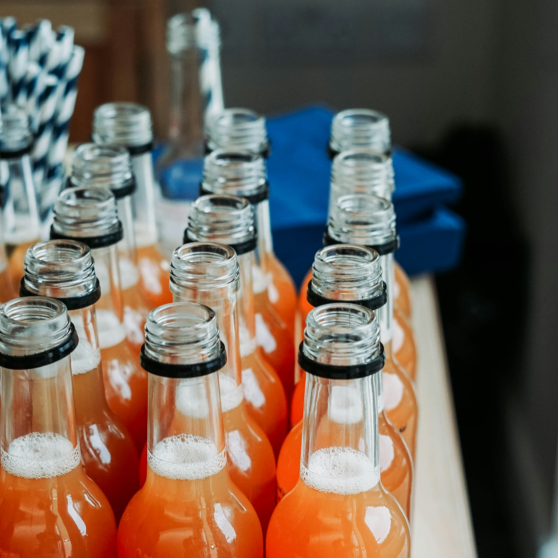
Report the depth value at the striped paper straw bundle. In inches, please. Reply in plain English.

Roughly 40.8 inches from the viewpoint.

How far is the black ring on bottle neck @ (x=38, y=356) from me, looking through this camera? In inches, please. Reply in plain English.

26.5 inches.

Give the depth of the bottle neck @ (x=185, y=434) relative to the camera. In inches, please. Reply in plain English.

The depth is 27.4 inches.

What distance separates point (x=148, y=526) from the camera? In inches, please. Reply in plain English.

Point (x=148, y=526) sits about 27.8 inches away.

Is point (x=199, y=284) less than 20 inches away from where the picture was taken? Reply YES or NO.

NO

Estimate the distance from the camera to point (x=362, y=494). In inches, please. Reply in plain English.

Approximately 27.8 inches.

